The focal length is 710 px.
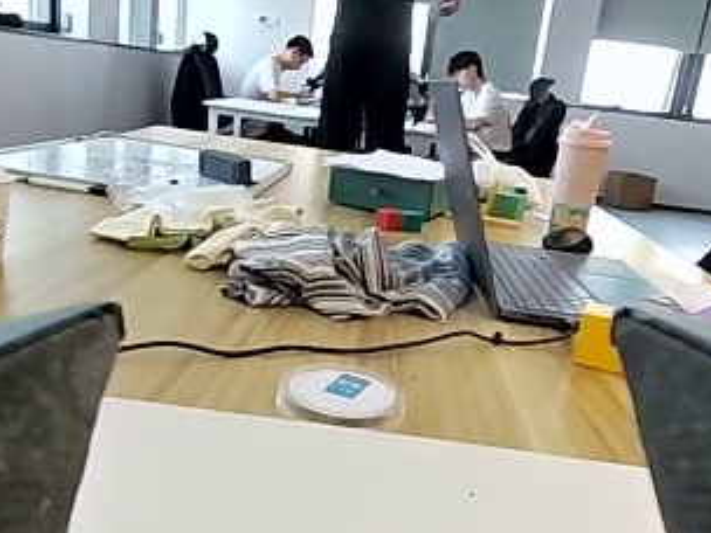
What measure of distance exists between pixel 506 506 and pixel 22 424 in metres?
0.344

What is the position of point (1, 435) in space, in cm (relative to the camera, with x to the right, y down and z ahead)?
(-3.5, 1.7, 6.9)

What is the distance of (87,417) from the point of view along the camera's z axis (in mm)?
88

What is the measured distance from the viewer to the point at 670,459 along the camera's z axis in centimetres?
8.2

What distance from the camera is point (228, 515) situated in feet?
1.114

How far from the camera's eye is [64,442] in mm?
82

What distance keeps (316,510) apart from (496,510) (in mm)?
95

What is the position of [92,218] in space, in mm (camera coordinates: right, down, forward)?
(-326, -59, 874)

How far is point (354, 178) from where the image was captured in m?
1.133

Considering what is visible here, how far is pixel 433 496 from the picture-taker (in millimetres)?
376

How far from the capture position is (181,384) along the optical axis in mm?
490

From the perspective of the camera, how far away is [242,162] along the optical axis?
3.963 feet

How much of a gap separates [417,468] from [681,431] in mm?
334

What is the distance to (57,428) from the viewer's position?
0.080 metres

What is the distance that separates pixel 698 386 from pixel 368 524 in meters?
0.296

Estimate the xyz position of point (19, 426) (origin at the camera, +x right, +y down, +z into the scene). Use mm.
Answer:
(-34, 16, 72)
